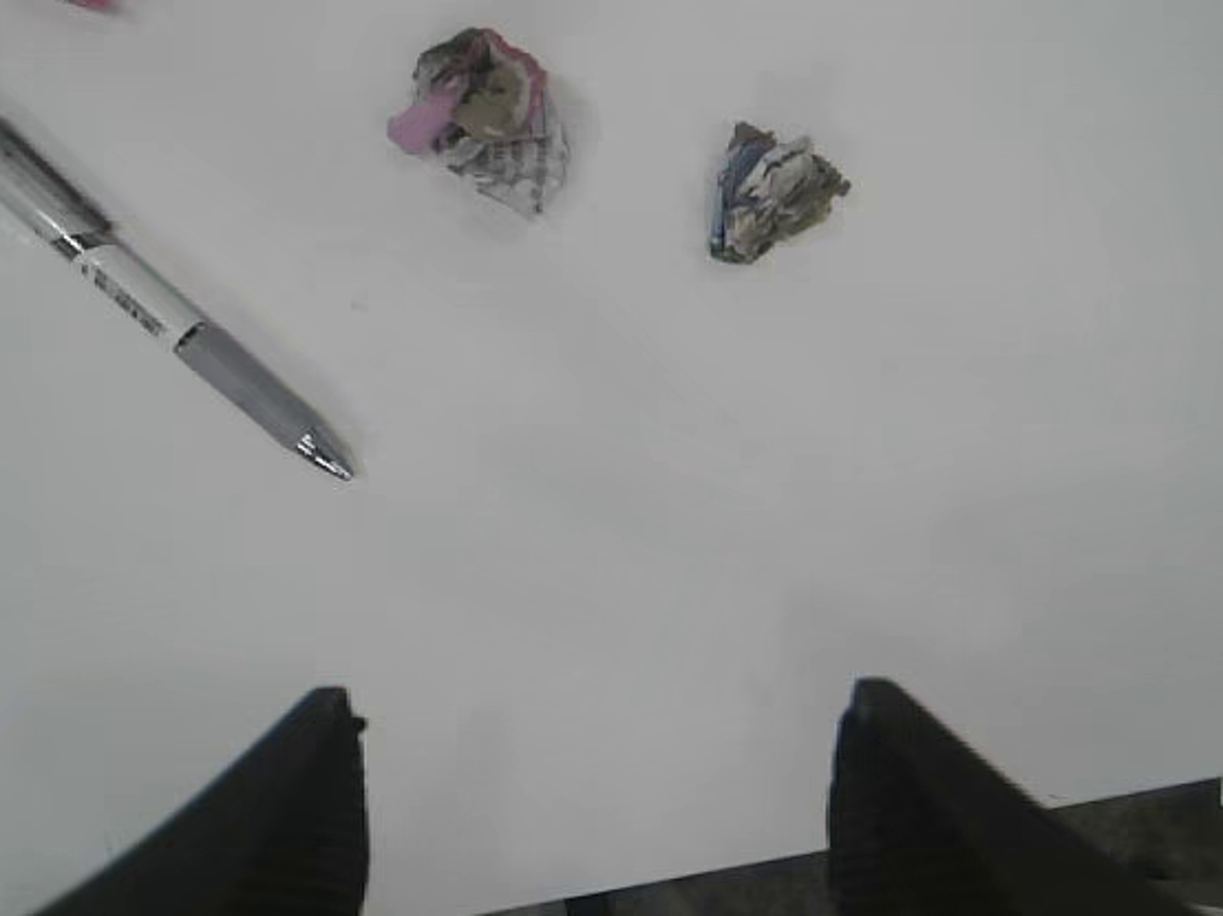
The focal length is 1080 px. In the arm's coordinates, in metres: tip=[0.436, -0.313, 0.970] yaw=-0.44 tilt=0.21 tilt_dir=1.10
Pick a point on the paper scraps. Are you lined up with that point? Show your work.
Paper scraps: pixel (484, 100)
Spot straight below the gripper: (575, 435)
Gap right in the picture ≈ -0.022 m
Gap up in the picture ≈ 0.085 m
Picture right, in the arm's axes = (cos(yaw), sin(yaw)) = (cos(-0.44), sin(-0.44)) = (0.905, -0.426)
Picture up, in the arm's axes = (-sin(yaw), cos(yaw)) = (0.426, 0.905)
Move = gap right × picture right + gap up × picture up = -0.022 × (0.905, -0.426) + 0.085 × (0.426, 0.905) = (0.016, 0.086) m
Target = tip + move = (0.436, -0.313) + (0.016, 0.086) = (0.452, -0.227) m
Distance to move = √(0.016² + 0.086²) = 0.087 m
Lined up (within 0.02 m)? 0.087 ≥ 0.02, so no
